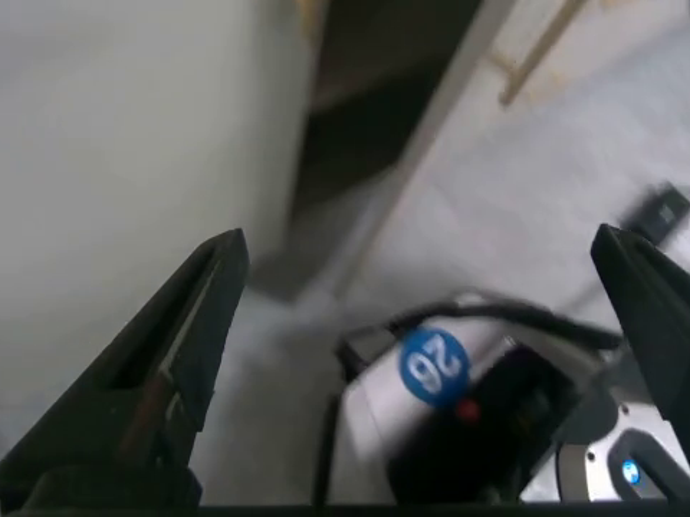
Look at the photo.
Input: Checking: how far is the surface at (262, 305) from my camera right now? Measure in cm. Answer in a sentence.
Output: I'd estimate 79.8 cm.
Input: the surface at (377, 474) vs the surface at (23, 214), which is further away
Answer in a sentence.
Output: That's the surface at (377, 474).
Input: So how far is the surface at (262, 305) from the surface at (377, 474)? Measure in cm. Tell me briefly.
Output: approx 35.9 cm
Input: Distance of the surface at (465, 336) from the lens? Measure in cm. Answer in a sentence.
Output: That's 59.9 cm.
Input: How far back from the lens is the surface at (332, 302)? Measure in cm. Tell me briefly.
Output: Estimated at 83.2 cm.
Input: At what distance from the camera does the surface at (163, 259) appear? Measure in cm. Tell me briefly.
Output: Roughly 56.5 cm.
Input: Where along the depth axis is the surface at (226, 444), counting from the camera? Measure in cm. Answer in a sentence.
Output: I'd say 71.4 cm.
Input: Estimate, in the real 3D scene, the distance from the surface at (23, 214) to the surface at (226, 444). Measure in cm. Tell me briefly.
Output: 47.3 cm or so.
